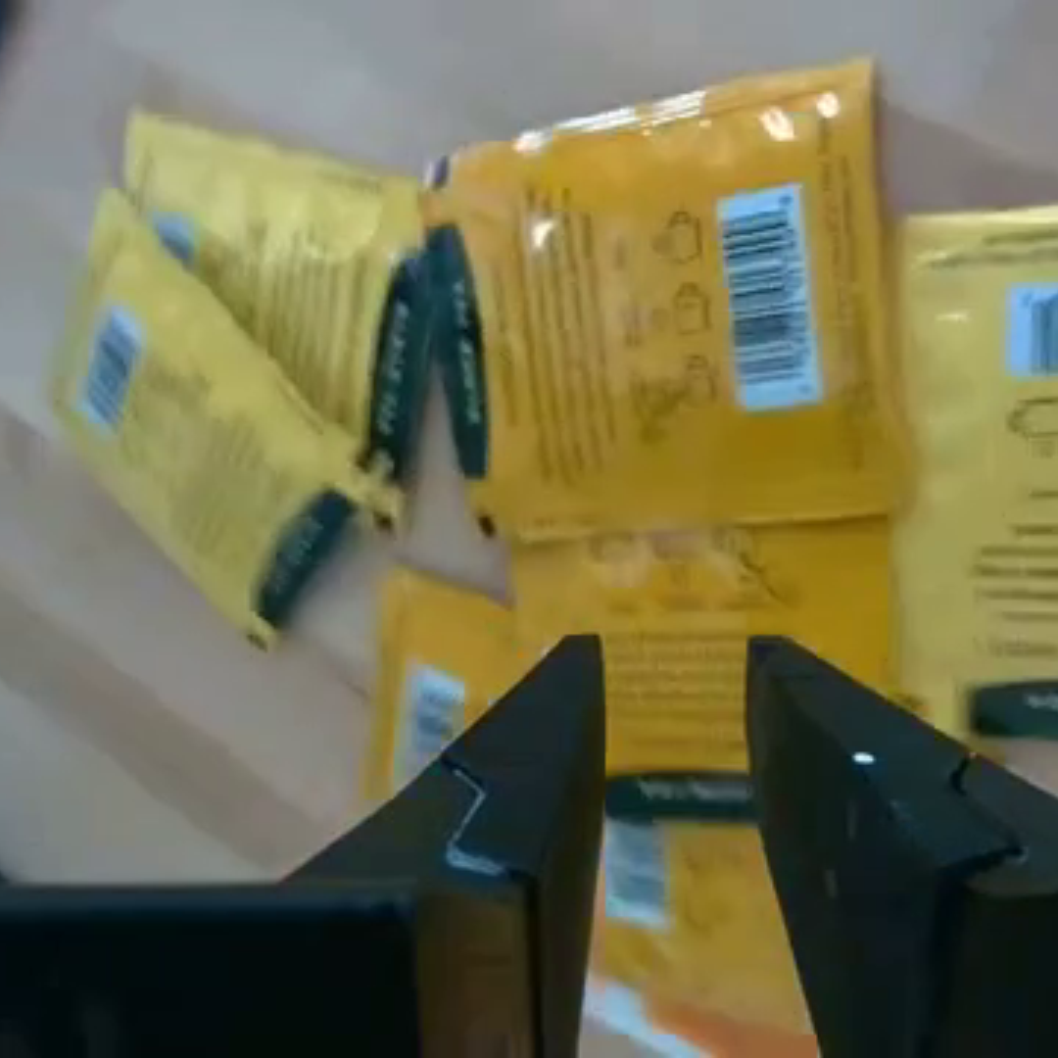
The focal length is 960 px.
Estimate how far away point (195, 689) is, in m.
0.224
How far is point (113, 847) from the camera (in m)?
0.252
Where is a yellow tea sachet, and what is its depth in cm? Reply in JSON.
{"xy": [653, 239], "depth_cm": 14.6}
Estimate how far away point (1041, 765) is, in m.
0.146
